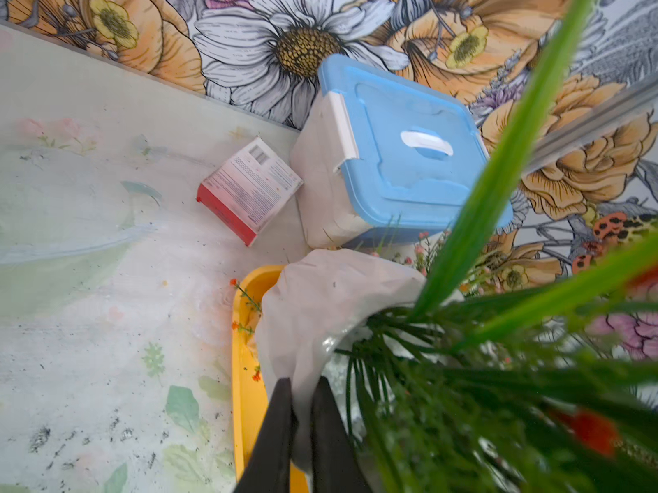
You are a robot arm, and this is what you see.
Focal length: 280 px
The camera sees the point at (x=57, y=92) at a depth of 33.7 cm.
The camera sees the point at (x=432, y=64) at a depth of 48.0 cm.
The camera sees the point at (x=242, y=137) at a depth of 47.2 cm.
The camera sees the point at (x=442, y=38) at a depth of 44.3 cm.
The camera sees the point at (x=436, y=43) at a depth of 44.9 cm.
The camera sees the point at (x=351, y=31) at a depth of 41.8 cm.
